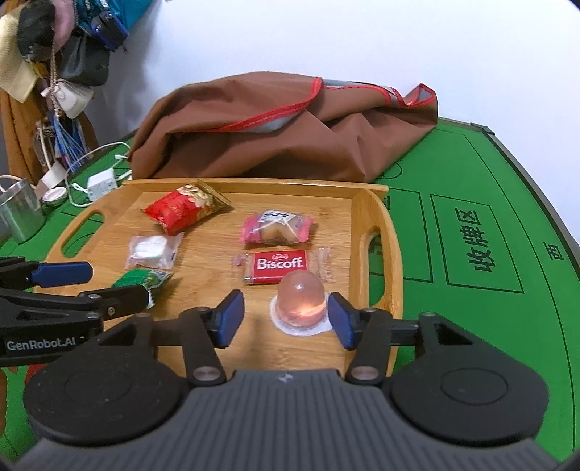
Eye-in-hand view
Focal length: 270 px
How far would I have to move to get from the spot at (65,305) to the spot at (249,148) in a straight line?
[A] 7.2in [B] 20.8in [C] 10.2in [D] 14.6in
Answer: [C] 10.2in
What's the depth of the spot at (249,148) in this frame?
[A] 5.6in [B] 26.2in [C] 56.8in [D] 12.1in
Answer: [D] 12.1in
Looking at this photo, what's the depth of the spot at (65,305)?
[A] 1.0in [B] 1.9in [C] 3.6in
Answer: [C] 3.6in
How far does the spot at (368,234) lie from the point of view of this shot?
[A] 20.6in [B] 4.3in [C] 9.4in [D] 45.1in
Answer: [C] 9.4in
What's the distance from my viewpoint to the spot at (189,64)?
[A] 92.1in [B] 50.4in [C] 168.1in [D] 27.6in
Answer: [D] 27.6in
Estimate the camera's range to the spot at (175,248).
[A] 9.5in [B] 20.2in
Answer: [A] 9.5in
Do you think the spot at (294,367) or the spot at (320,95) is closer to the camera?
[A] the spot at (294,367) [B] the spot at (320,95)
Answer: [A] the spot at (294,367)
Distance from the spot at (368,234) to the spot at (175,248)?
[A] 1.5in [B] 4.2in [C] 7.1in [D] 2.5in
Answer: [C] 7.1in
